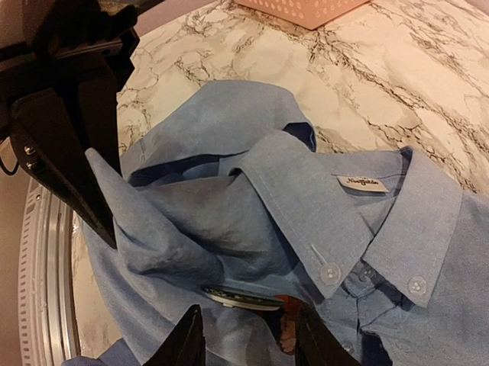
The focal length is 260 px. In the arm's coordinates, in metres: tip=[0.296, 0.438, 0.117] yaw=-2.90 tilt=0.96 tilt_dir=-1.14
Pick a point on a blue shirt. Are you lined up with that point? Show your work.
Blue shirt: at (228, 198)
Spot straight below the gripper: (260, 315)
Gap right in the picture ≈ -0.010 m
Gap up in the picture ≈ 0.053 m
Picture right, in the arm's axes = (cos(yaw), sin(yaw)) = (cos(-2.90), sin(-2.90)) = (-0.971, -0.239)
Picture up, in the arm's axes = (-sin(yaw), cos(yaw)) = (0.239, -0.971)
Move = gap right × picture right + gap up × picture up = -0.010 × (-0.971, -0.239) + 0.053 × (0.239, -0.971) = (0.022, -0.049) m
Goal = tip + move = (0.296, 0.438) + (0.022, -0.049) = (0.318, 0.389) m
Length of the move = √(0.022² + (-0.049)²) = 0.054 m
Lined up (within 0.02 m)? 0.054 ≥ 0.02, so no
